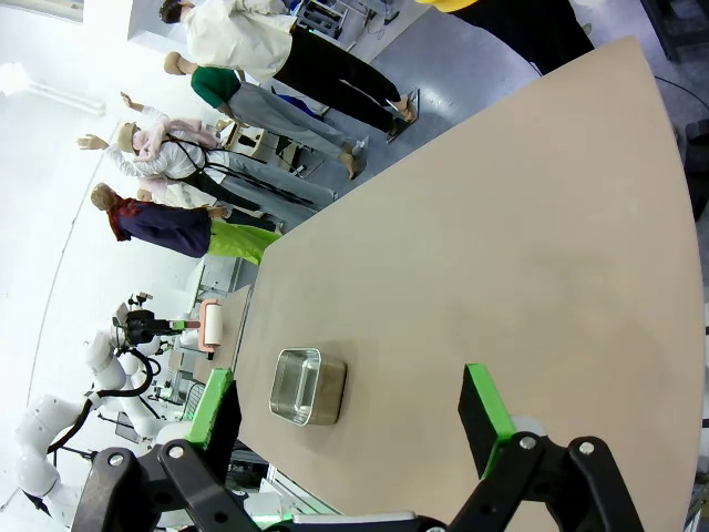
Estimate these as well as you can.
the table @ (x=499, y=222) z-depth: 18.0 inches
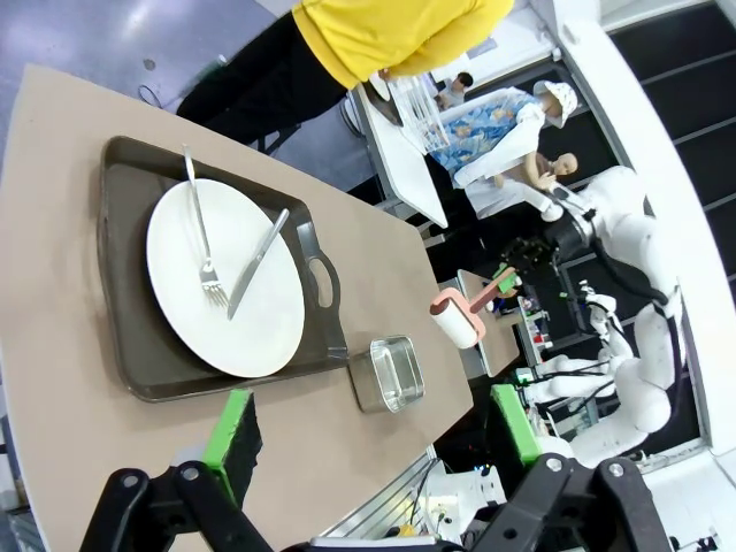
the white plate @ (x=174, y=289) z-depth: 16.1 inches
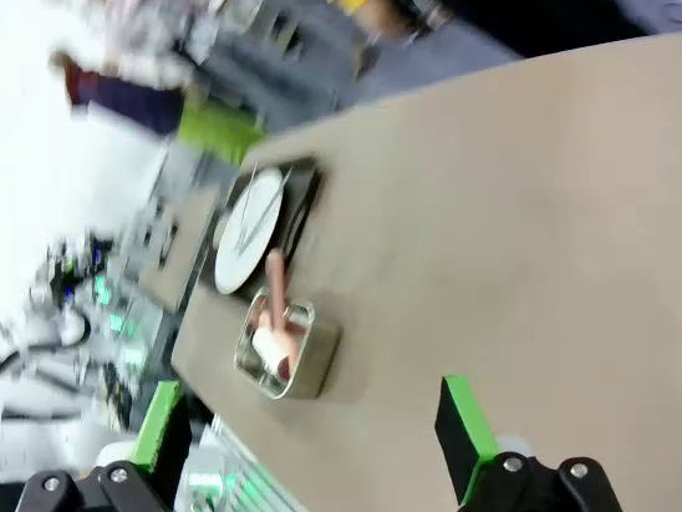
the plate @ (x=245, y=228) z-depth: 37.0 inches
